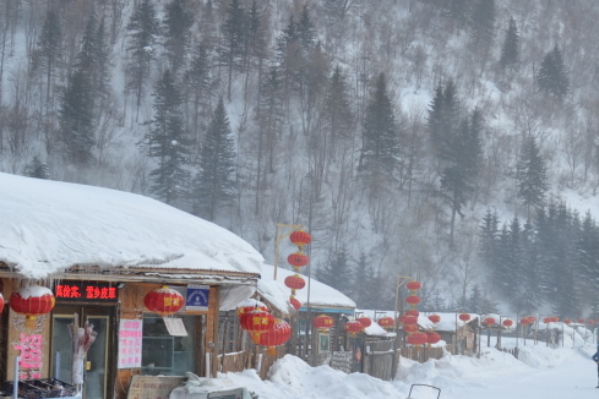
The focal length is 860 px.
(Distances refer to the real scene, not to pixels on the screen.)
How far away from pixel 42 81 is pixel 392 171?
32350 mm

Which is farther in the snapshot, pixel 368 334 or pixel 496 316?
pixel 496 316

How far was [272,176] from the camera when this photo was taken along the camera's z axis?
240ft

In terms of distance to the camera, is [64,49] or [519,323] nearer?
[519,323]

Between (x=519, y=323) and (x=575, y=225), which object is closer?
(x=519, y=323)

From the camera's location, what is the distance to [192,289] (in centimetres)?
1677

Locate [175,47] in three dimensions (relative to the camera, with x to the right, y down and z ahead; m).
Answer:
(-11.06, -13.77, 79.04)

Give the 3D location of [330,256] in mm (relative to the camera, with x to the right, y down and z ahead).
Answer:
(2447, 4457, 67678)

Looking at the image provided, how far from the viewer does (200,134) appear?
74.9 metres

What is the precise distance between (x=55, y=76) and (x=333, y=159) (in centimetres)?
2607

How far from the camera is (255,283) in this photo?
17200 millimetres

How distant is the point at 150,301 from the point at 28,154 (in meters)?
61.2

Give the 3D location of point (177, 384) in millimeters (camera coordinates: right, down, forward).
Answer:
(-2202, 3371, 15995)

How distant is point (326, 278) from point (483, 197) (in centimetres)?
2123

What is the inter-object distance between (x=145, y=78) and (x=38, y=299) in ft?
223

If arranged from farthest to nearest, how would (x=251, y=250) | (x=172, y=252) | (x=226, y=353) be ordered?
1. (x=226, y=353)
2. (x=251, y=250)
3. (x=172, y=252)

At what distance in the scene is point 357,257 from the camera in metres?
68.7

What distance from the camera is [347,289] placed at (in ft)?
210

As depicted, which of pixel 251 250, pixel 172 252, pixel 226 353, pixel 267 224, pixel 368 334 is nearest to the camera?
pixel 172 252

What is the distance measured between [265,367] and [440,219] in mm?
53291

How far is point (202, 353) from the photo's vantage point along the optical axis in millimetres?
16946

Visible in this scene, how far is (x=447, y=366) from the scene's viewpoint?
3515cm

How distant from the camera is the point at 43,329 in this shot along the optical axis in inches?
554
